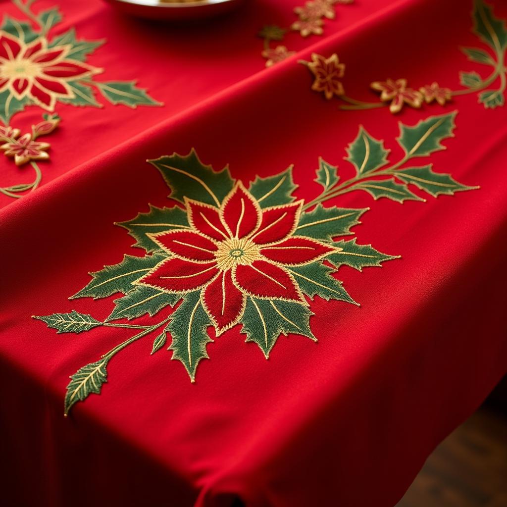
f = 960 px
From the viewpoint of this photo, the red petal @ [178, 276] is 32.0 in away.
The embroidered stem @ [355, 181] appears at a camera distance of 36.4 in.
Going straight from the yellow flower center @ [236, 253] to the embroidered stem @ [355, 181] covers 6.2 in.
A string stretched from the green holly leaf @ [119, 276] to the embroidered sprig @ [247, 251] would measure 4.5 in.
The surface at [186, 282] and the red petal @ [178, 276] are 0.4 in apart.
